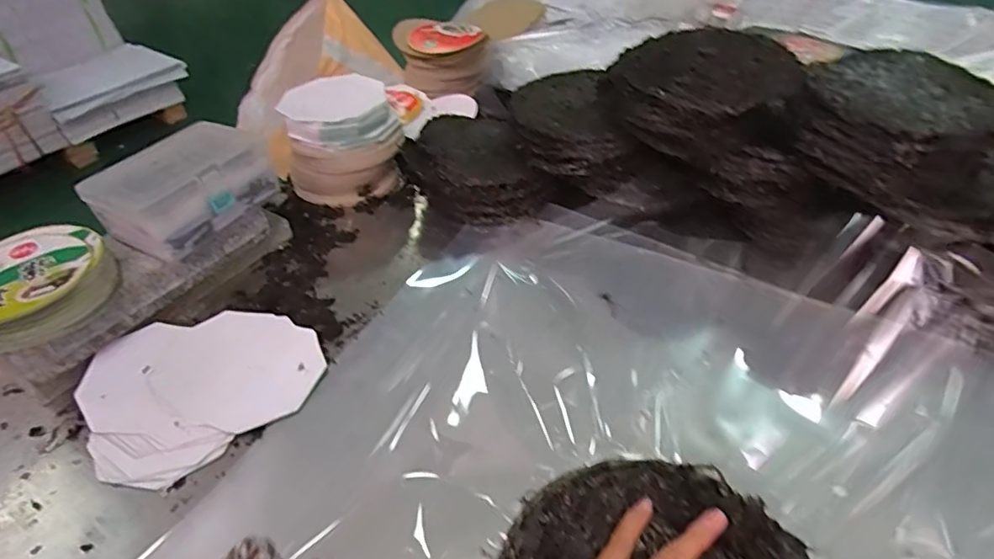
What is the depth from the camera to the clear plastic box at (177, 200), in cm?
66.6
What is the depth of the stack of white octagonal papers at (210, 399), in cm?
59.6
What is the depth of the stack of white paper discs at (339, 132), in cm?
84.6
